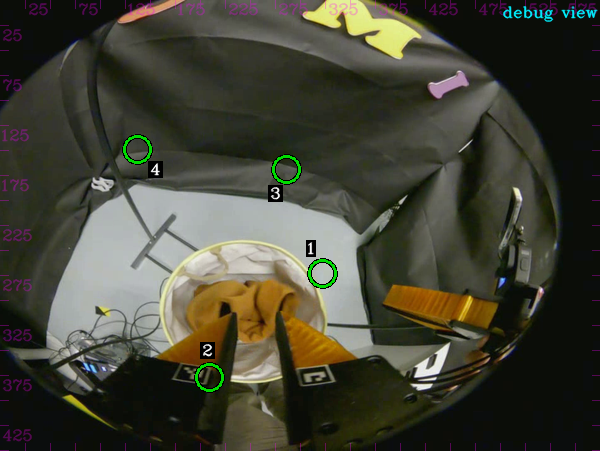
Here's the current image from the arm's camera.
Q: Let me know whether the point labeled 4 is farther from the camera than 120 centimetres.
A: No.
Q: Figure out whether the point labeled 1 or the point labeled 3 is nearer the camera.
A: The point labeled 3.
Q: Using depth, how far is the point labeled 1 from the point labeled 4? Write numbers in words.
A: One hundred eleven centimetres.
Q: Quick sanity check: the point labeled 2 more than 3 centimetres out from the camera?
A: Yes.
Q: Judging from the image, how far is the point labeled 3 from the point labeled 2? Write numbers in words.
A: Seventy-seven centimetres.
